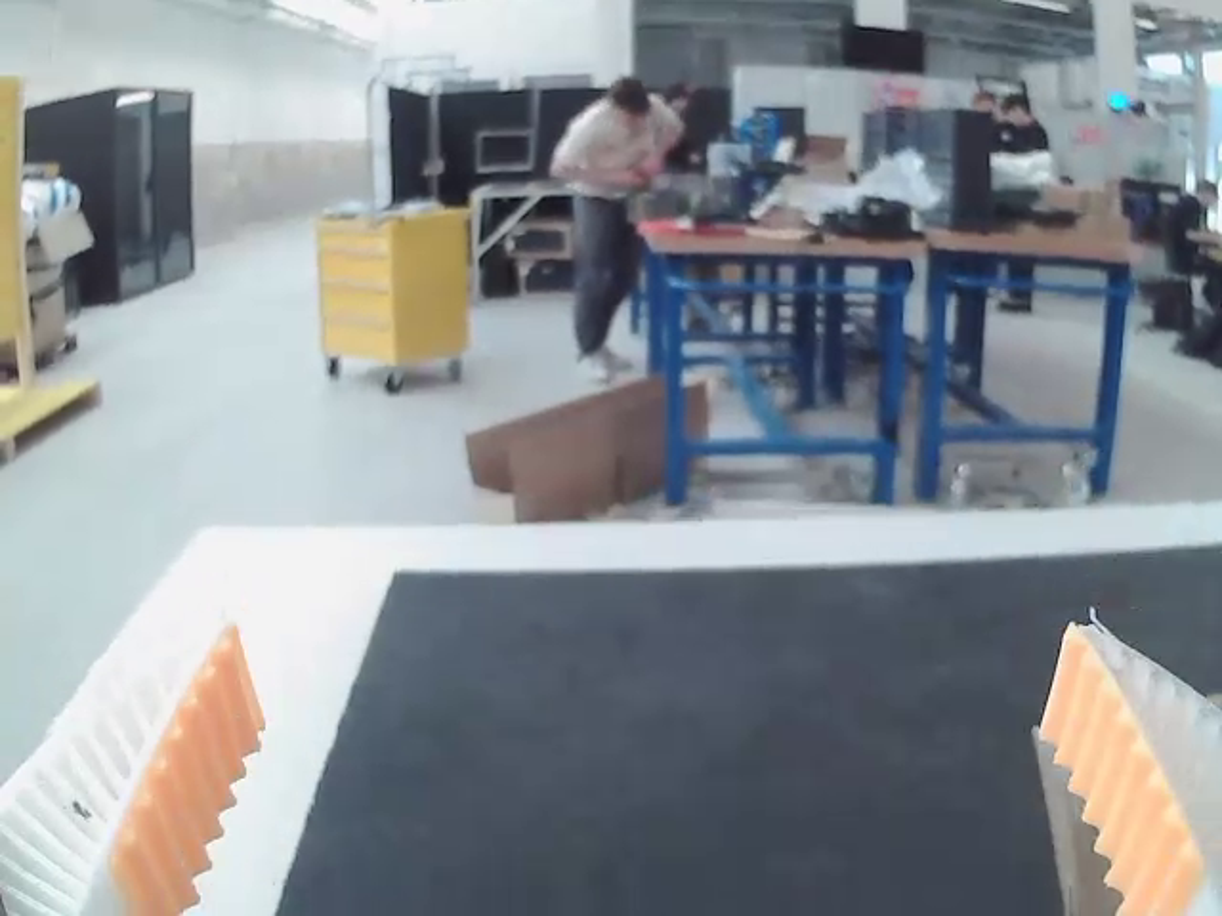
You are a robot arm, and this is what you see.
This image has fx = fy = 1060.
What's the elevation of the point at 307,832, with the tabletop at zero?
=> It's 0in up.
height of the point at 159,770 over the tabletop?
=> Its height is 14in.
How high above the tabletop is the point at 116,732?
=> It's 14in up.
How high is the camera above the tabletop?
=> It's 17in up.
